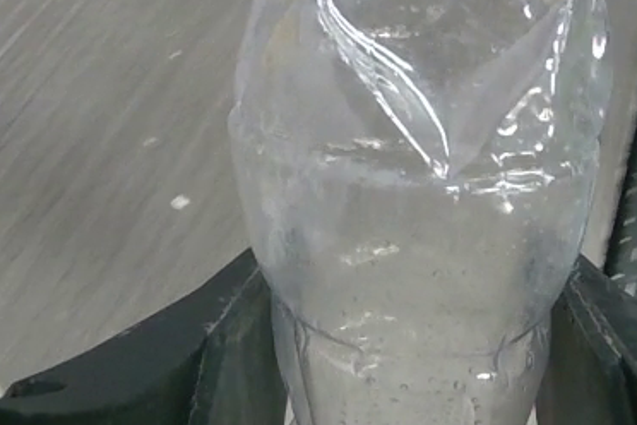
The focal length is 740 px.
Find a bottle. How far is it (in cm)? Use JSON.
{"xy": [416, 117], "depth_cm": 8.9}
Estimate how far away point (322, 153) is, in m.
0.092
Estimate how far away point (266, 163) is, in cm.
9.6
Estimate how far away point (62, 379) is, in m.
0.075
